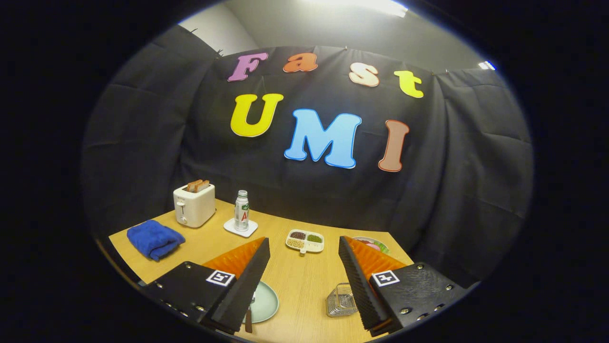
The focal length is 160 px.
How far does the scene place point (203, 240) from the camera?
45.0 cm

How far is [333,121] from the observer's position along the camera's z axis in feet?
2.34

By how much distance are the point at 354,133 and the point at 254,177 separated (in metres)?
0.58

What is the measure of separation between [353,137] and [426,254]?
0.79 m

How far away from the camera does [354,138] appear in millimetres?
712

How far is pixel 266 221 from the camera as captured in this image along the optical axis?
74.0 centimetres

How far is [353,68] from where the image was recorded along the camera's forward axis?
65.0cm

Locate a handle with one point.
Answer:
(248,324)

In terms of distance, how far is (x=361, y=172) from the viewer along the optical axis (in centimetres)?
73.0

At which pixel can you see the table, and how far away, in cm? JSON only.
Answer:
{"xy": [299, 281], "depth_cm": 36.4}

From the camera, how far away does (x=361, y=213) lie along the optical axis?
2.502 feet

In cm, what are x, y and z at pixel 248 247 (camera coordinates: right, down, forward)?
(-5.1, 6.7, 11.3)

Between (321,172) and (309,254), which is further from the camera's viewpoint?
(321,172)

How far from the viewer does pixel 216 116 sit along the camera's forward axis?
0.78 meters

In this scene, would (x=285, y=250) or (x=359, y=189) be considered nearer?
(x=285, y=250)

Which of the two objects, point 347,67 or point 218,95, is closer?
point 347,67

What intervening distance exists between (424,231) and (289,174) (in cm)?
83.1

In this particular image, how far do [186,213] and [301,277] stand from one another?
521 mm

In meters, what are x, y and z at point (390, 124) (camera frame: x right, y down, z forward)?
(0.417, -0.313, 0.673)

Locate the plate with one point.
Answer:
[266, 301]

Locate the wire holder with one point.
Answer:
(340,300)
